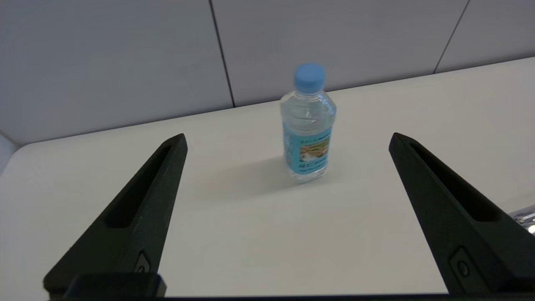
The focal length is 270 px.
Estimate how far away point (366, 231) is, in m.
0.352
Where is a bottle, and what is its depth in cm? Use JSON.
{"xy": [307, 105], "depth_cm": 29.8}
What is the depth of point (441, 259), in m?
0.085
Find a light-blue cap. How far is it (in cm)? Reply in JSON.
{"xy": [309, 76], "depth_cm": 28.0}
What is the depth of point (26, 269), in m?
0.352
